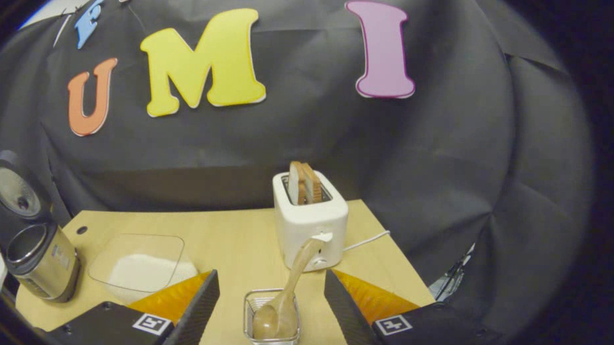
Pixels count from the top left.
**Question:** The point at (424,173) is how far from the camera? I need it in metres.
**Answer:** 0.590 metres.

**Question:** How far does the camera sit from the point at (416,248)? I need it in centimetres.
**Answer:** 63.6 centimetres.

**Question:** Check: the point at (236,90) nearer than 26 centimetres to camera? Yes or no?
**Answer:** No.

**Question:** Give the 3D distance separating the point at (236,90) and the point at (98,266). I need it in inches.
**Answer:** 22.6 inches.

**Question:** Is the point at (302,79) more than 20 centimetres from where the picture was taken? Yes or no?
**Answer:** Yes.

